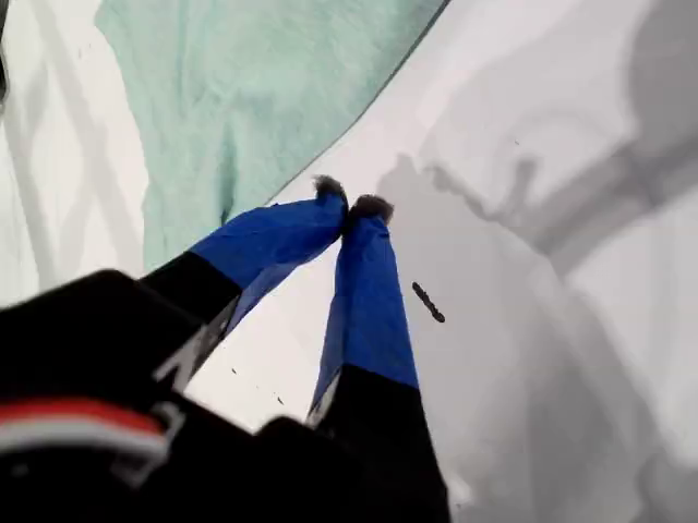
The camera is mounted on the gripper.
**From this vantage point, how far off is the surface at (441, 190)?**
Its depth is about 18 centimeters.

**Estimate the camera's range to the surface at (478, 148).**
Approximately 17 centimeters.

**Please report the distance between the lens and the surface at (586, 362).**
I'd estimate 16 centimeters.

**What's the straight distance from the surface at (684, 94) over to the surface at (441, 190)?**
~7 centimeters

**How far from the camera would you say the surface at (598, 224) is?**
I'd say 15 centimeters.

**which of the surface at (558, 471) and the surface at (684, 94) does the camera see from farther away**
My answer is the surface at (558, 471).

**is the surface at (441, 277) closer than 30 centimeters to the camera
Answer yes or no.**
yes

